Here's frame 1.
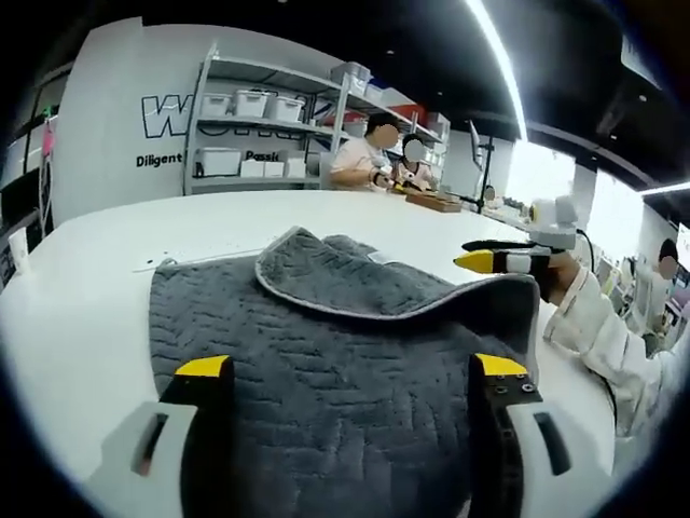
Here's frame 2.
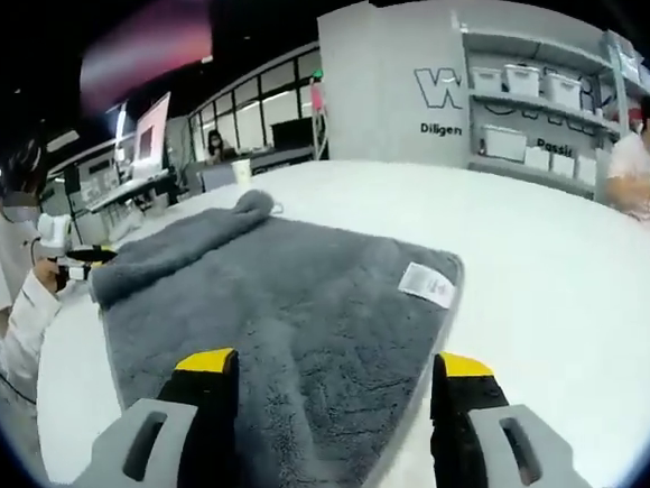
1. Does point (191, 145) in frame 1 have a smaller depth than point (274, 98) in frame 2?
yes
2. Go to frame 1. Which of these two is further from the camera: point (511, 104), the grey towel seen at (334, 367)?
point (511, 104)
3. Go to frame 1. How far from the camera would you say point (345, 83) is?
2.0 m
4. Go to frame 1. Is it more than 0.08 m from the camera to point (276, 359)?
yes
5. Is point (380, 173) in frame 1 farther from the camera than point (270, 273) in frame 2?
yes
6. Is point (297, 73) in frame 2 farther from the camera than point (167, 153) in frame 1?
yes
